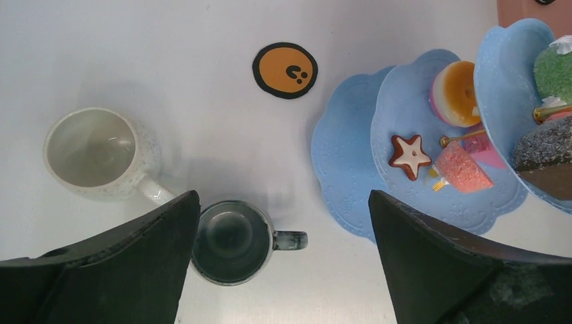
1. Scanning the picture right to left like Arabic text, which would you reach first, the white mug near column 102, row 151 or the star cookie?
the star cookie
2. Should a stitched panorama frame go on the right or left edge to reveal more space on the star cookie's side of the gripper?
right
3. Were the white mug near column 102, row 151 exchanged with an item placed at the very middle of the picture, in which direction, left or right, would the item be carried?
left
